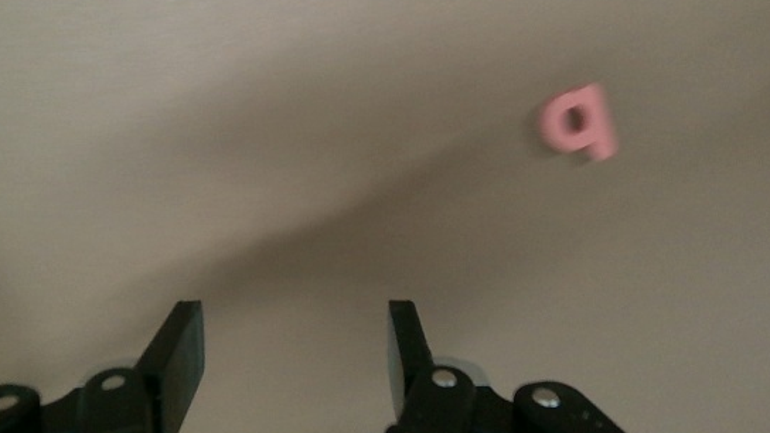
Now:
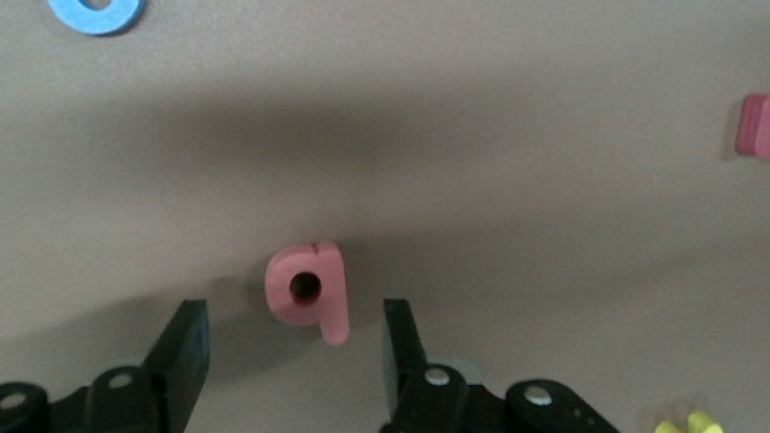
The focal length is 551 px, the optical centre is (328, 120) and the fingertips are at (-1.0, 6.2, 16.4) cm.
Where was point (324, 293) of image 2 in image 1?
[591, 119]
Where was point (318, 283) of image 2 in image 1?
[585, 112]
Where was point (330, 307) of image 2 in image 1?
[598, 129]
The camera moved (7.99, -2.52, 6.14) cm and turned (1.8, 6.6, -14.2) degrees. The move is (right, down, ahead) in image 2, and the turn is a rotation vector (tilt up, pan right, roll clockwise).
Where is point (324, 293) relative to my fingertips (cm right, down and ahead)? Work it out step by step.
Match in image 1: (591, 119)
Lens distortion: small
With the camera's turn undone = (591, 119) rotated by (-1.8, -6.6, 14.2) degrees = (508, 190)
Disparity in x = 508 - 324 = 184 px
Pixels from centre = 508 - 328 = 180 px
Depth = (focal length * move right - pixels from centre * move ahead) / disparity = (551 * 7.99 - 180 * 6.14) / 184 = (4402.49 - 1105.2) / 184 = 3297.29 / 184 = 17.9 cm
Right of the camera = (x - centre x) * depth / focal length = (324 - 328) * 17.9 / 551 = -0.1 cm
Down from the camera = (y - centre y) * depth / focal length = (293 - 120) * 17.9 / 551 = 5.6 cm
Offset = (right, down, depth) - fingertips = (-0.1, 5.6, 17.9) - (-1.0, 6.2, 16.4) = (0.9, -0.6, 1.5) cm
Between the fingers? no
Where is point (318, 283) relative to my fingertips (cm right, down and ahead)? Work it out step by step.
Match in image 1: (585, 112)
Lens distortion: small
With the camera's turn undone = (585, 112) rotated by (-1.8, -6.6, 14.2) degrees = (505, 182)
Disparity in x = 505 - 318 = 187 px
Pixels from centre = 505 - 328 = 177 px
Depth = (focal length * move right - pixels from centre * move ahead) / disparity = (551 * 7.99 - 177 * 6.14) / 187 = (4402.49 - 1086.78) / 187 = 3315.71 / 187 = 17.7 cm
Right of the camera = (x - centre x) * depth / focal length = (318 - 328) * 17.7 / 551 = -0.3 cm
Down from the camera = (y - centre y) * depth / focal length = (283 - 120) * 17.7 / 551 = 5.2 cm
Offset = (right, down, depth) - fingertips = (-0.3, 5.2, 17.7) - (-1.0, 6.2, 16.4) = (0.7, -1.0, 1.3) cm
Between the fingers? maybe
